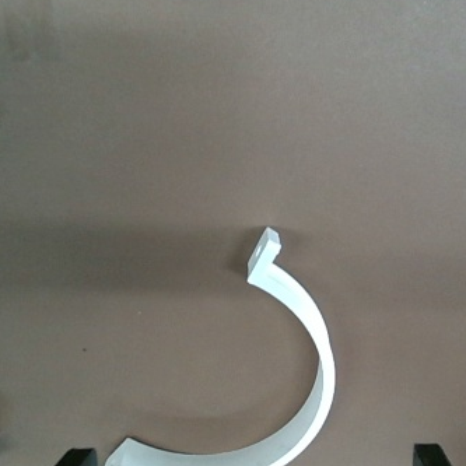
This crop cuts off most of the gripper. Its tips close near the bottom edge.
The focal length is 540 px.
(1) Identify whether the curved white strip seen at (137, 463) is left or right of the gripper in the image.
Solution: Left.
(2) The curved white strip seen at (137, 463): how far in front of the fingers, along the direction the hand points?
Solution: Roughly 170 mm.
